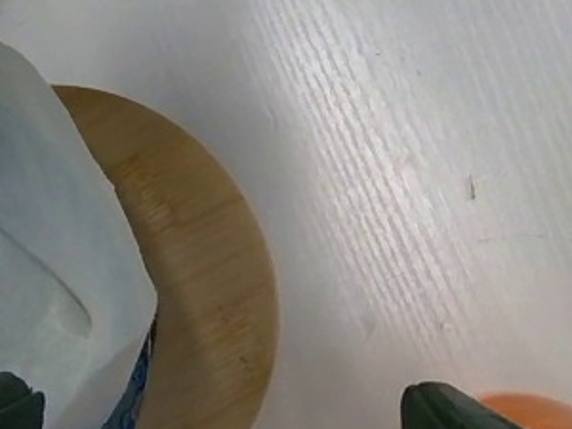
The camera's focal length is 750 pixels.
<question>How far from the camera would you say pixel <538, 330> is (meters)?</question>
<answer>0.268 meters</answer>
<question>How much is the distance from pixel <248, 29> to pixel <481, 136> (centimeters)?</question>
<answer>9.4 centimeters</answer>
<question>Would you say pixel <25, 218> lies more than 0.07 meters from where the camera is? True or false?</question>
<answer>True</answer>
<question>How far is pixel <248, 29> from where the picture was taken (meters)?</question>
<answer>0.287 meters</answer>
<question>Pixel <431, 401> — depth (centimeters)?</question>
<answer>13.1 centimeters</answer>
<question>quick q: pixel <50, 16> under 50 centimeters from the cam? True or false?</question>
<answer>True</answer>
